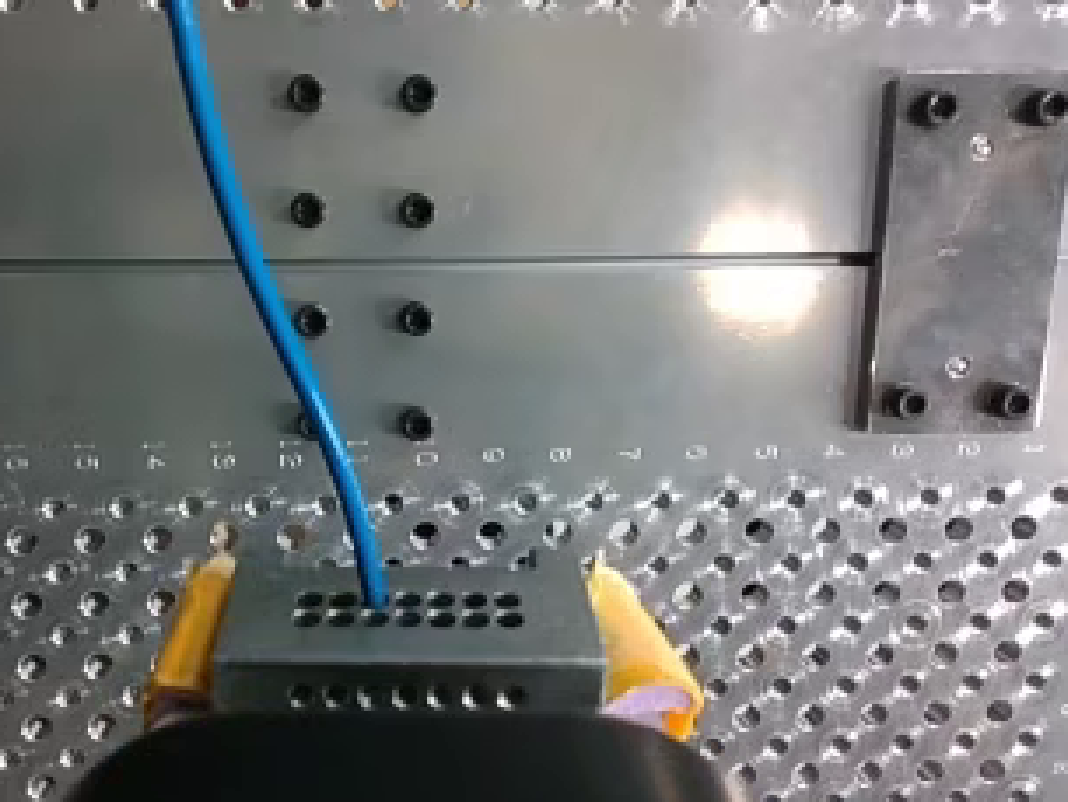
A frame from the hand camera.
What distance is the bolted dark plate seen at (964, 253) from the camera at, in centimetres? Maybe 29.5 cm.
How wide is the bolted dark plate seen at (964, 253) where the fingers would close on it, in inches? About 2.0 in across.
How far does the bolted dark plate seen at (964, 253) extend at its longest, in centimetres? Somewhere around 9.9 cm.
